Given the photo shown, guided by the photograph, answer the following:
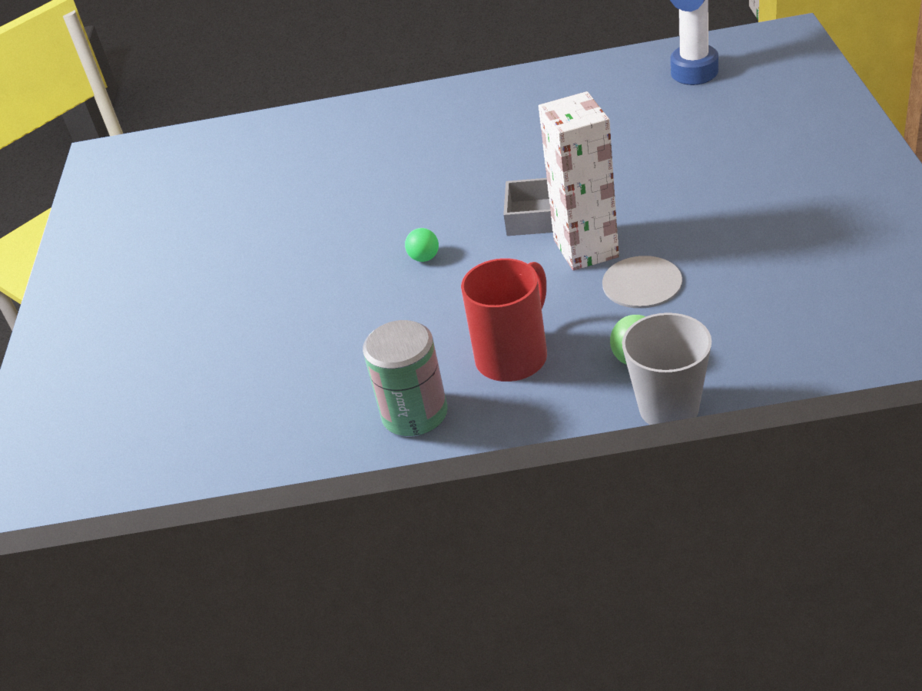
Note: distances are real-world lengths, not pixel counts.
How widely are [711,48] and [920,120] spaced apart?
1.04 metres

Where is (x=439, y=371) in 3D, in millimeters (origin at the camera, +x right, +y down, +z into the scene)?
(-23, 28, 1228)

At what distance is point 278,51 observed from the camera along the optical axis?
12.732ft

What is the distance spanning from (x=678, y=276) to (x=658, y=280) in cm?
2.5

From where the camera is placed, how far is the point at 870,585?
0.87 m

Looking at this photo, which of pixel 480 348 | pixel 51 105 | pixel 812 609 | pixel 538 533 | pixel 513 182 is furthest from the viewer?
pixel 51 105

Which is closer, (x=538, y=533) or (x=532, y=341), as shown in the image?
(x=538, y=533)

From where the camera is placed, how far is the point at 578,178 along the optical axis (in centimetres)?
133.8

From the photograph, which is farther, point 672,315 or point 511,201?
point 511,201

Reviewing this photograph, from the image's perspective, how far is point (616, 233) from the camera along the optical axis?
1404mm

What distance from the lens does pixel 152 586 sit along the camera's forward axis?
0.79 meters

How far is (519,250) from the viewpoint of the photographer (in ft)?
4.82

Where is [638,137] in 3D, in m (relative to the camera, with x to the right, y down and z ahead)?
(0.249, -0.291, 1.622)

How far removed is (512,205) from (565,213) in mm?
182

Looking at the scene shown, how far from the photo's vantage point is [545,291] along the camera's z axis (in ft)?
4.36

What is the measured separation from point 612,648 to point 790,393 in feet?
1.44

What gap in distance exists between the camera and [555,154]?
1336 millimetres
